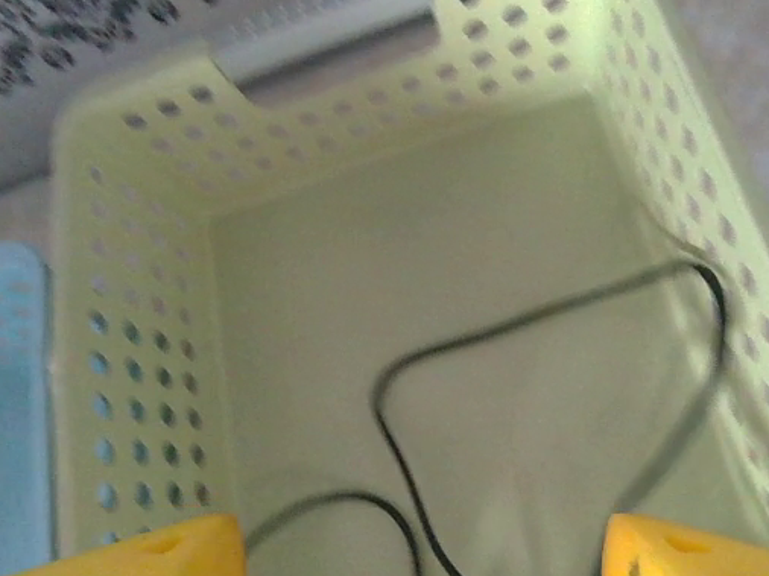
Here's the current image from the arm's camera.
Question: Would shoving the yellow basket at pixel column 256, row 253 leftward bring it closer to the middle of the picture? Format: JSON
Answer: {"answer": "no"}

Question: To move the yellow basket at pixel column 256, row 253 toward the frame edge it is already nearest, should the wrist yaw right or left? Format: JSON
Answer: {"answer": "right"}

